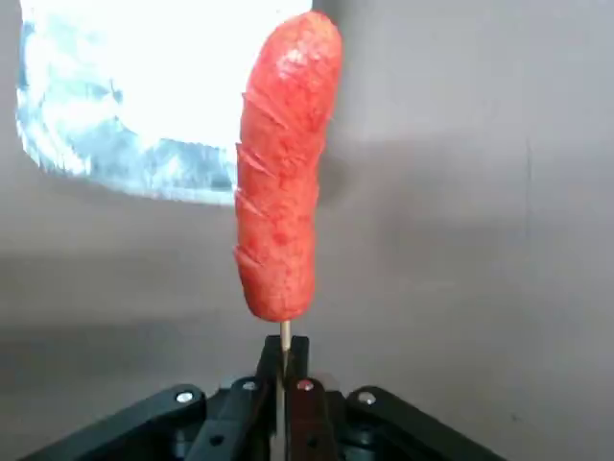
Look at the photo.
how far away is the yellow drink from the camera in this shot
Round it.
Not found.

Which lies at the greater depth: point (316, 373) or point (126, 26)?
Point (316, 373).

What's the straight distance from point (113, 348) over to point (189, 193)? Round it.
14 centimeters.

